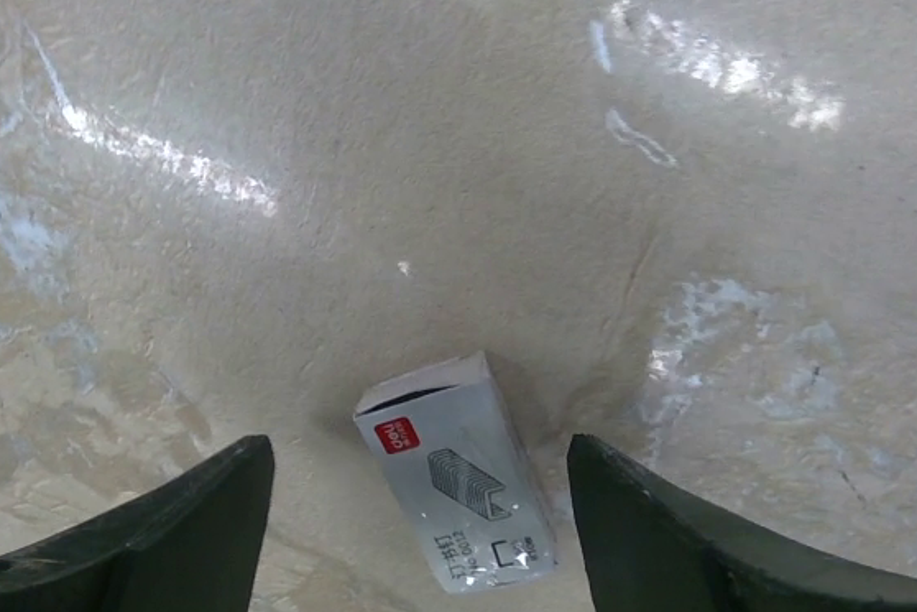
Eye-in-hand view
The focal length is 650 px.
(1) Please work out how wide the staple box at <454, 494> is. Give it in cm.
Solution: 3.2 centimetres
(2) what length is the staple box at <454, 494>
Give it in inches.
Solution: 2.3 inches
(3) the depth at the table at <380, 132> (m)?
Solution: 0.134 metres
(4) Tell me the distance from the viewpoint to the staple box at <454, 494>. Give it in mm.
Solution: 151 millimetres
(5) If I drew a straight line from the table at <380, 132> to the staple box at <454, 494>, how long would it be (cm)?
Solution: 8.2 centimetres
